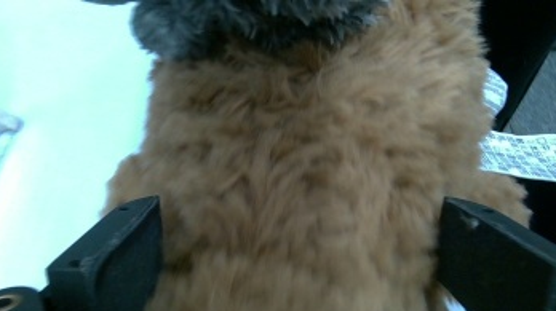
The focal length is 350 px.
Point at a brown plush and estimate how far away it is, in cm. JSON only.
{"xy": [307, 153], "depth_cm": 10.0}
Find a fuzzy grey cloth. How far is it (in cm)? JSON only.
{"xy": [182, 27], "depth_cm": 12.6}
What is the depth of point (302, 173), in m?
0.098
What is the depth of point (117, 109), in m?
0.254
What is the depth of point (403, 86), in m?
0.111
